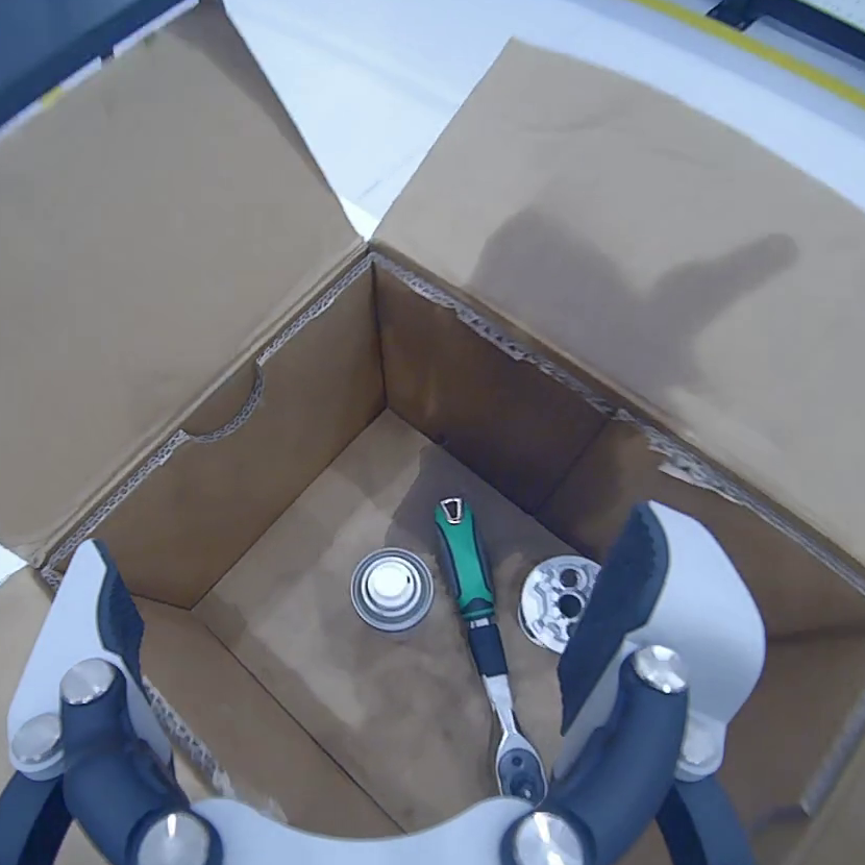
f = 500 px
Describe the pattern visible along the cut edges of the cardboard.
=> Wavy corrugated ridges
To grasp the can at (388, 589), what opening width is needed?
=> 2.2 in
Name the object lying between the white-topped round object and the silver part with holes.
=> The ratchet wrench
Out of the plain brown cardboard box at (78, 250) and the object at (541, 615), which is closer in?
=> The plain brown cardboard box
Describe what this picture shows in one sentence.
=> A robot gripper is held over an open cardboard box containing a green-handled ratchet, a round metal part and a small can-like object with a white top.
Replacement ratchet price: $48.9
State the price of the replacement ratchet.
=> $48.9
